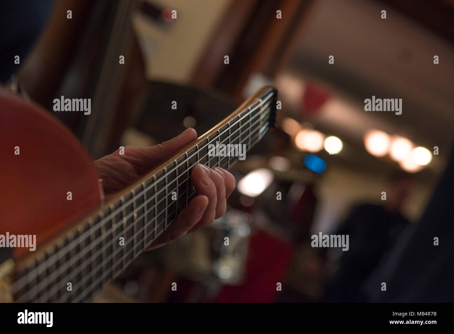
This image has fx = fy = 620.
(1) Estimate the distance between the camera and the guitar neck. (in inches)
Solution: 25.6 inches
(2) Need depth of point <47, 281> from the camera. (in inches)
Solution: 22.2 inches
(3) Depth of point <123, 205> minus depth of point <13, 266>? (in inches)
Solution: 3.2 inches
(4) From this vantage point, how far off is point <119, 161>? (in inches)
Solution: 31.5 inches
(5) What is the true 3D distance from point <13, 266> to the guitar neck at <136, 214>? (in inches)
Solution: 5.8 inches
